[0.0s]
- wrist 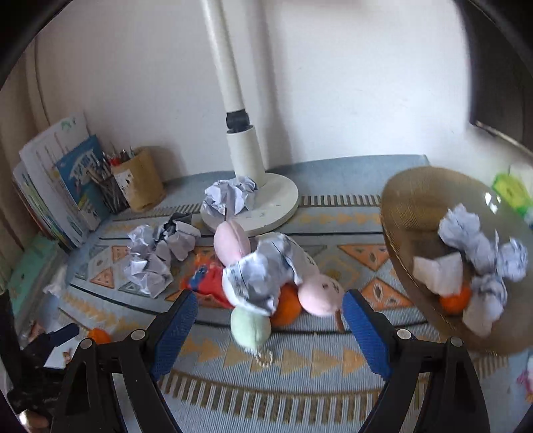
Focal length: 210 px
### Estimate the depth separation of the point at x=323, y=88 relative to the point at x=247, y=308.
4.6 inches

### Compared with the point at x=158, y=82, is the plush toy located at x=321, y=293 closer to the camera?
yes

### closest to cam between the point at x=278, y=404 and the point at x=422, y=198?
the point at x=278, y=404

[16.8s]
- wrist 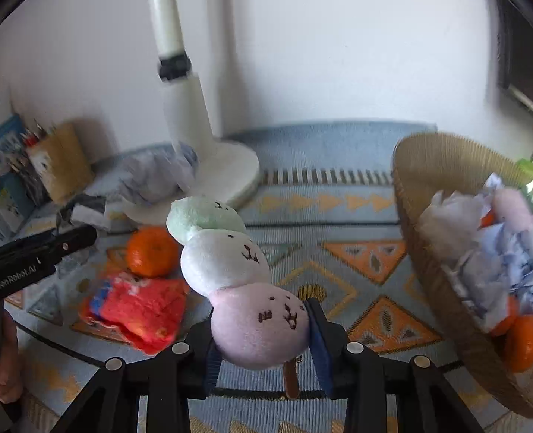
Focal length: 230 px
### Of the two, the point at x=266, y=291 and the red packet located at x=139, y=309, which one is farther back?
the red packet located at x=139, y=309

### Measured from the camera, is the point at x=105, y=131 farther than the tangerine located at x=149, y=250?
yes

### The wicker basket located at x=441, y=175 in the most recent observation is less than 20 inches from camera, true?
yes

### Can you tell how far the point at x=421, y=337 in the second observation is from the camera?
4.2 inches

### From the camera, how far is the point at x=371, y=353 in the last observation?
2.5 inches

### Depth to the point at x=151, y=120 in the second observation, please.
11.3 inches

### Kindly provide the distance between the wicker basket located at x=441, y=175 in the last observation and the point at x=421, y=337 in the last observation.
6.2 inches

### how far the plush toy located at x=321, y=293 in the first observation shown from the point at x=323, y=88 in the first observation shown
11.9 inches

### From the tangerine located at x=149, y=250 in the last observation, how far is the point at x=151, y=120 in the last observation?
9.4 inches

